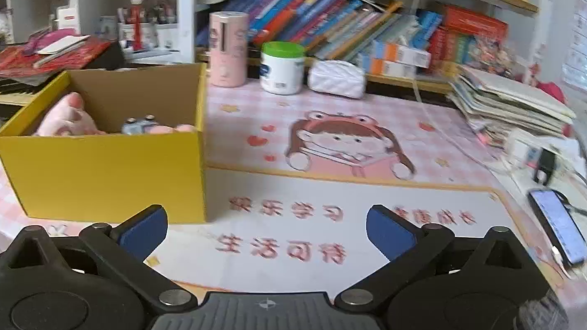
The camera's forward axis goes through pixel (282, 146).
1. Assuming the axes x right, y up, z backward, what is the location of the green lid in cm relative to the camera?
(3.8, 18.2, -64.8)
2. Locate the pink canister in 3D relative to the camera. Output x, y, z in cm, where the axes are x right, y up, z backward.
(-8.0, 18.4, -65.4)
3. Give the position of the white pouch in the camera frame (x right, y up, z backward), in cm.
(15.7, 12.3, -66.5)
